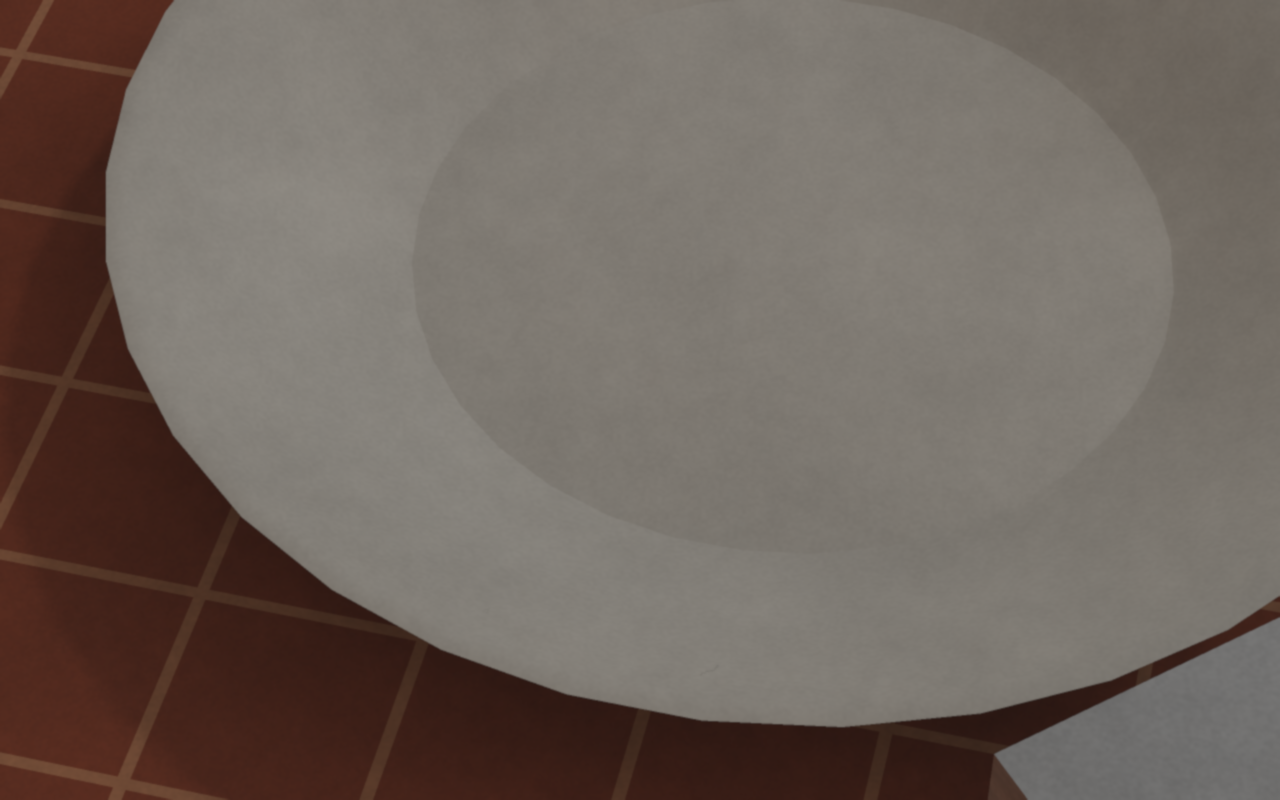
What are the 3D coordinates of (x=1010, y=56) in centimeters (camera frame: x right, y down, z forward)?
(5.9, -5.5, 49.3)

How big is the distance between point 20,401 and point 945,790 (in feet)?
0.48

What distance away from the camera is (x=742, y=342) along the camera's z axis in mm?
454

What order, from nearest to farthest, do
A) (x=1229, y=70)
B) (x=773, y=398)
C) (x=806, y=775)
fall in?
(x=806, y=775) < (x=773, y=398) < (x=1229, y=70)

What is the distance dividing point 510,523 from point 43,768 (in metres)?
0.07

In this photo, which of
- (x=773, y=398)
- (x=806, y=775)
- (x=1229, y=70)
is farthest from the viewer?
(x=1229, y=70)

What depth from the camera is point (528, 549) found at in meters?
0.42

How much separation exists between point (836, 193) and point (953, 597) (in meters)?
0.08

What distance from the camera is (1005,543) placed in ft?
1.40

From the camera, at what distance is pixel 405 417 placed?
441mm

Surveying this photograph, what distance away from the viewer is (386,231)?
46.7 cm

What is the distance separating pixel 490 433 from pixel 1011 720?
0.280 feet

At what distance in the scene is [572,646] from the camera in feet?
1.31

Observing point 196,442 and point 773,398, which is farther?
point 773,398

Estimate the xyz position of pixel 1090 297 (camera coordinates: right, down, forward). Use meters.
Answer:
(0.067, -0.015, 0.459)

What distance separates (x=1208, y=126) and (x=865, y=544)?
0.10 meters

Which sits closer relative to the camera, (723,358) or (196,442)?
(196,442)

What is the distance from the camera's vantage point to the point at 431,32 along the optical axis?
0.49 metres

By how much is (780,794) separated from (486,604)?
0.05 meters

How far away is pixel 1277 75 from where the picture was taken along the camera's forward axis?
47.5 centimetres

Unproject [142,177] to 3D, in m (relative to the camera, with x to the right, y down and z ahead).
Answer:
(-0.072, -0.032, 0.450)

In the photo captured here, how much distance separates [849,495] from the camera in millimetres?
435
